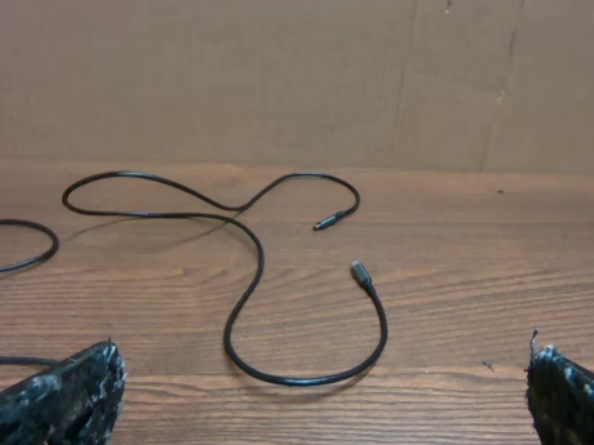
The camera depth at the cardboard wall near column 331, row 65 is 558 mm.
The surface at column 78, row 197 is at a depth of 523 mm.
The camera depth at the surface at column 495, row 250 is 439 mm.
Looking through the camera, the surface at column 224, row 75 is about 565 mm away.
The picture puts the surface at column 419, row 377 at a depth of 297 mm.
